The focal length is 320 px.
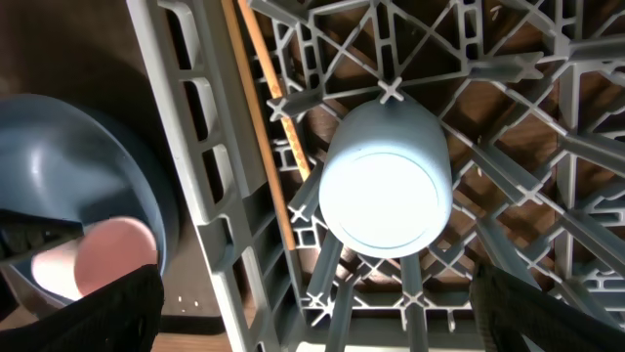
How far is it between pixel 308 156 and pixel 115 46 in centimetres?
18.6

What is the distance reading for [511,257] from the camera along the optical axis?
0.173 metres

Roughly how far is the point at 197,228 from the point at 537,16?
21.9 cm

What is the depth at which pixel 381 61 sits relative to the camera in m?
0.203

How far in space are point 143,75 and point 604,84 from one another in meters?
0.324

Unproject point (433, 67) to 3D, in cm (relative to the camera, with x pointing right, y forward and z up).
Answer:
(8.0, 20.4, 6.9)

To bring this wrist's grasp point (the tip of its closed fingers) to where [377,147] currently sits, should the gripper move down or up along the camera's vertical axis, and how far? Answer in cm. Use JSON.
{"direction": "up", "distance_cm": 4.6}

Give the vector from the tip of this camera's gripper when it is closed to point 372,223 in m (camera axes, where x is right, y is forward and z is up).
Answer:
(0.028, 0.044, 0.013)

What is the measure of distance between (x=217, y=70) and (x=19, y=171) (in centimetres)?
26.4

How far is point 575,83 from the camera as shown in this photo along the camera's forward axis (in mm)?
182

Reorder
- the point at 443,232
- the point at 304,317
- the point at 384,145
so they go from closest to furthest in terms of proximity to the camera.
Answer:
the point at 384,145, the point at 443,232, the point at 304,317

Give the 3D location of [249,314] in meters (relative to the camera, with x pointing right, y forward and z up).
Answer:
(-0.045, 0.239, -0.106)

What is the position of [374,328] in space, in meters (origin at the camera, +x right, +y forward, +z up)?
(0.056, 0.270, -0.131)

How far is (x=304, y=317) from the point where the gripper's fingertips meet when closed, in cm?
20.9

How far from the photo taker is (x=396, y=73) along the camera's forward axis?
0.664 feet

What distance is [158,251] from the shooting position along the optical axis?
0.912 feet

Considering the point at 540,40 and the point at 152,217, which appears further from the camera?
the point at 152,217

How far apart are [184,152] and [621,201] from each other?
10.41 inches

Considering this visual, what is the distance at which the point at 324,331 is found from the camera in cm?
28.2

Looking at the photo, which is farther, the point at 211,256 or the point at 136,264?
the point at 136,264

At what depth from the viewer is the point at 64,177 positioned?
0.312 m

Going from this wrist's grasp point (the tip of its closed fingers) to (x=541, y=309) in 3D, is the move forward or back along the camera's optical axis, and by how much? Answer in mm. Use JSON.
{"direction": "back", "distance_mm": 28}

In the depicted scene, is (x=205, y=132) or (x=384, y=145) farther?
(x=205, y=132)

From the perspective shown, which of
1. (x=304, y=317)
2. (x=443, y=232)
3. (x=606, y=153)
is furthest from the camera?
(x=304, y=317)

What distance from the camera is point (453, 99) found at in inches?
7.81

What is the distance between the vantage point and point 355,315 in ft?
0.922

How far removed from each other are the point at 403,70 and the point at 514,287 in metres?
0.159
